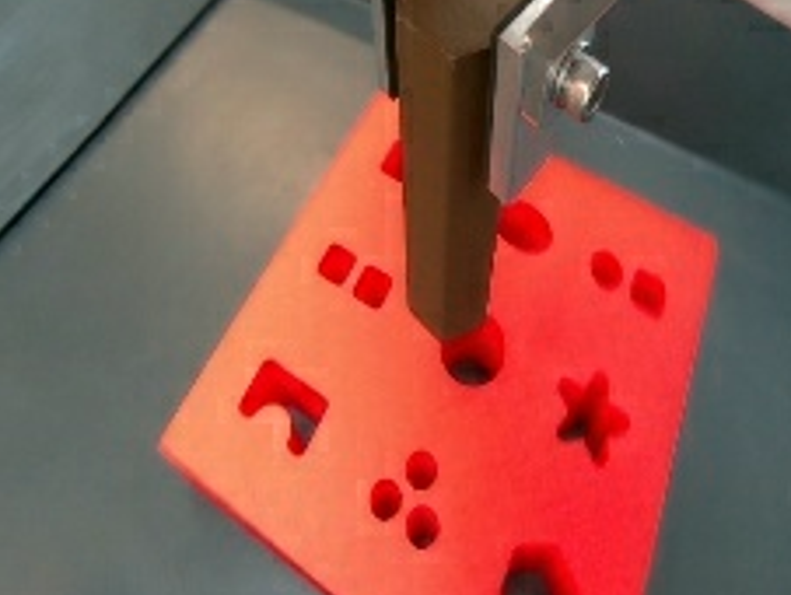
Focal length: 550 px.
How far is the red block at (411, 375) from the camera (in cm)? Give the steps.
Actual span ≈ 23.2 cm
Edge pixels: (250, 295), (663, 501)
Apparent span = √((663 − 250)² + (501 − 295)²) = 462 px
Depth = focal length × actual span ÷ apparent span = 550 × 23.2 ÷ 462 = 27.6 cm
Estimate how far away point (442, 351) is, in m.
0.307
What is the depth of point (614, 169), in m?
0.418
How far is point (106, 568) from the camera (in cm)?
29.4
